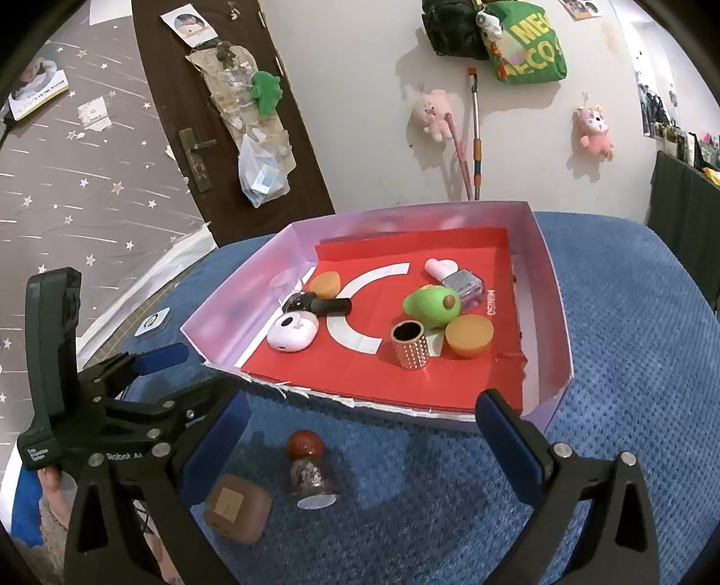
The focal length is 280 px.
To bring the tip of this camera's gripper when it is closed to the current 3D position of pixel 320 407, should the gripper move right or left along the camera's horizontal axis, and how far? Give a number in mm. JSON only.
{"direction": "left", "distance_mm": 33}

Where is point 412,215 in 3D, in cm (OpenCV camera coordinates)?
(5.9, -11.2, 30.1)

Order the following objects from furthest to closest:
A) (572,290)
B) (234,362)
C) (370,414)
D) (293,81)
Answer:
(293,81), (234,362), (572,290), (370,414)

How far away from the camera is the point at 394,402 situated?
0.618ft

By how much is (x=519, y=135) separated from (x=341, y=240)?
3.662 ft

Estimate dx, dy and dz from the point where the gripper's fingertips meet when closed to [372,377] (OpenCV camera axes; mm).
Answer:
(8, 15, 85)

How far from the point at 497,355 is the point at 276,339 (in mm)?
197

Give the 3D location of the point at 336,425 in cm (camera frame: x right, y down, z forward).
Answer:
(-1.8, 8.3, 19.0)

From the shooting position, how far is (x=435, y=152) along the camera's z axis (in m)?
1.109

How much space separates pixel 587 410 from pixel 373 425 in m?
0.154

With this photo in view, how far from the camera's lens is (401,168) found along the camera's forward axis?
4.065 ft

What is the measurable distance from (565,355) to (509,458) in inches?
2.51

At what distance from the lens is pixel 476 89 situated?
31.04 inches

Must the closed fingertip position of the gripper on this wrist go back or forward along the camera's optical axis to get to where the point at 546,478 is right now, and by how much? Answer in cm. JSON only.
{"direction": "back", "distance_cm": 7.5}

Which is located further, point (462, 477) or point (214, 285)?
point (214, 285)

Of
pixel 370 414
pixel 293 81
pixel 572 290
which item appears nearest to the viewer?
pixel 370 414

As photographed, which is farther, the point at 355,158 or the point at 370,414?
the point at 355,158

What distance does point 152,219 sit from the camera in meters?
0.597

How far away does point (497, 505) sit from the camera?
0.114m

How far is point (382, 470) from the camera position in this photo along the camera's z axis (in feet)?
0.508

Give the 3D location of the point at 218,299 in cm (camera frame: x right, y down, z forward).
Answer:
(-15.7, -1.4, 27.7)

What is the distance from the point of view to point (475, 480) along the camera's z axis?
0.430 ft

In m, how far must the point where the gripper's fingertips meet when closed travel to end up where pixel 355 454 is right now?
0.071

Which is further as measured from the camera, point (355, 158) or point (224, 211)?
point (355, 158)

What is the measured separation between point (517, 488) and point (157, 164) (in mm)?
965

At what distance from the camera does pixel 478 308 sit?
0.235 m

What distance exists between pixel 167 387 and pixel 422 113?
1.248 m
